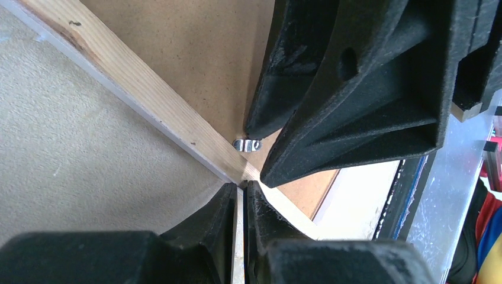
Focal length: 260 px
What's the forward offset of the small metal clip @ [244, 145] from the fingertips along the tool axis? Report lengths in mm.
22 millimeters
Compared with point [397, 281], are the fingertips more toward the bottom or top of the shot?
top
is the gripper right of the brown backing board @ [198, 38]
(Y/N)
Y
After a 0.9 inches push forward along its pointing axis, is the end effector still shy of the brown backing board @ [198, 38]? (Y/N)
Y
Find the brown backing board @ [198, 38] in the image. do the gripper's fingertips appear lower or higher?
lower
